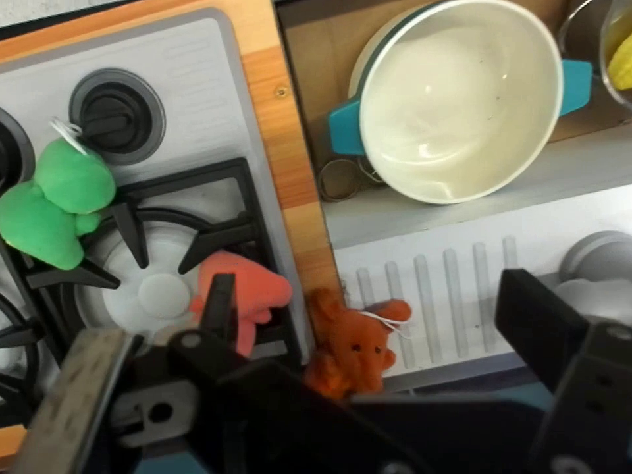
Give me the range from the camera to pixel [392, 403]. Give it in centimetres. Number only.
=> 9.0
Could you work out the distance between pixel [130, 81] and pixel [392, 403]? Give it in centimetres. Number only.
=> 21.5
What's the range from the camera to pixel [344, 365]? Give it in centimetres. Number only.
=> 28.7
What distance is pixel [120, 285] from the camera at? Give it in centimetres. Number only.
=> 27.5
